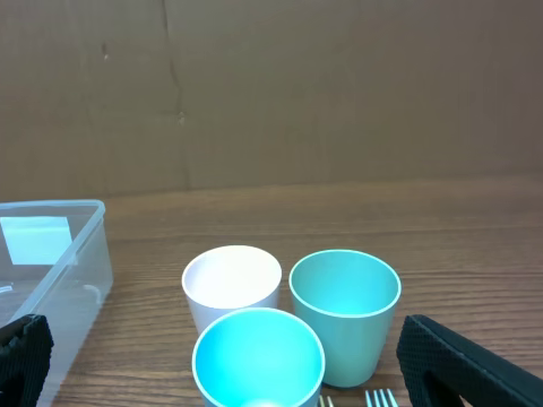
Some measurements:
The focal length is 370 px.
In this wrist-cam shot, is the container at (x=2, y=261) right of the fingers? Return a boolean.
=> false
In this wrist-cam shot, is the blue bowl at (x=259, y=363) right of the fingers? Return a boolean.
=> true
From the camera, how far is the blue bowl at (x=259, y=363)? [meters]
=> 0.253 m
0.7 m forward along the gripper axis — would that still leave it short of the container at (x=2, y=261)? Return a boolean.
=> false
Per the end effector's camera, does it need to go up or down to point at the blue bowl at (x=259, y=363)?
=> down
